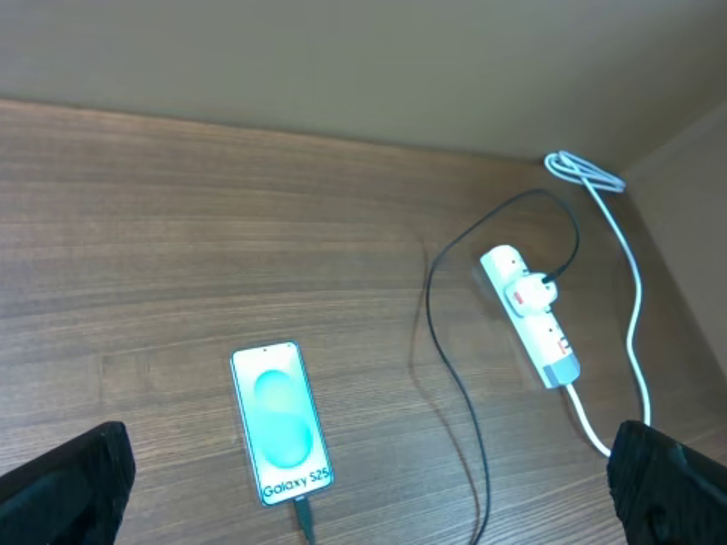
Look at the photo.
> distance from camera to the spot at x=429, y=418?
54.9 cm.
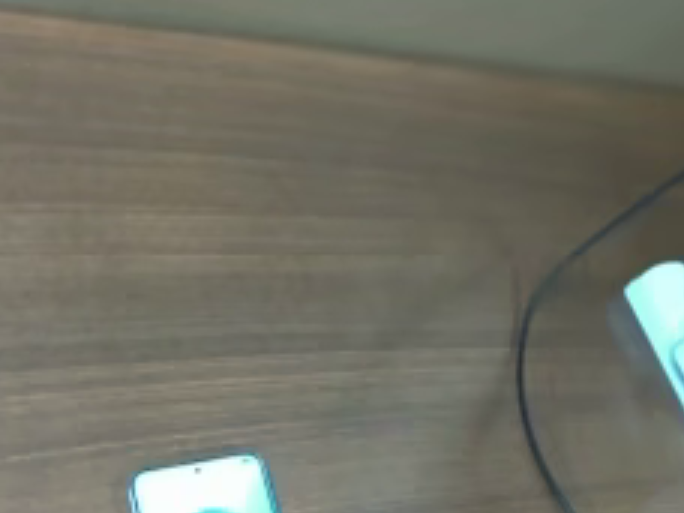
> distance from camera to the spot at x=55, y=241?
54.2 cm.
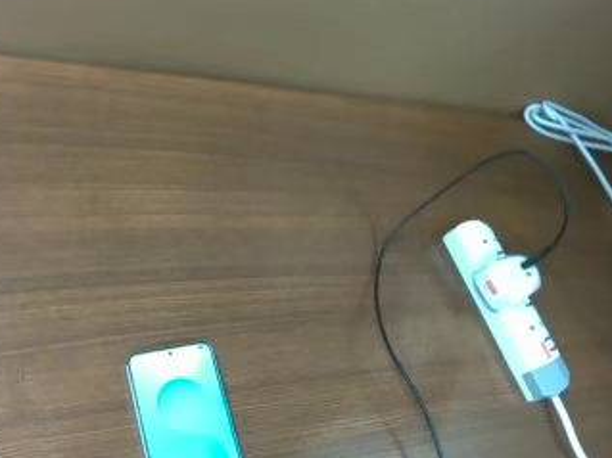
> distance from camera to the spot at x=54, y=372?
45.3 cm.
